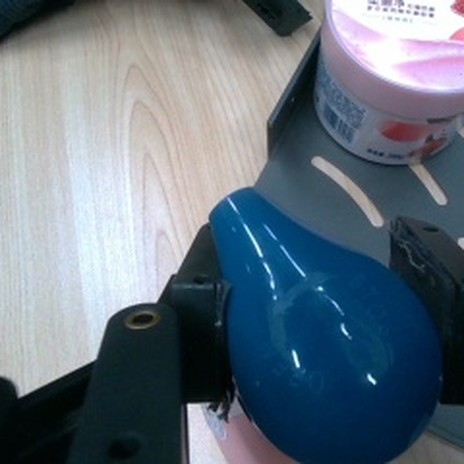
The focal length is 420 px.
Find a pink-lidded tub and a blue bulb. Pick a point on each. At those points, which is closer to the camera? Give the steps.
Pink-lidded tub: pixel (420, 57), depth: about 18.8 cm
Blue bulb: pixel (335, 348), depth: about 7.0 cm
Comparison: 7.0 < 18.8
Closer: blue bulb
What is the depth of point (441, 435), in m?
0.20
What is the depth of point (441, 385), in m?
0.08
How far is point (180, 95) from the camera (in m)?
0.27
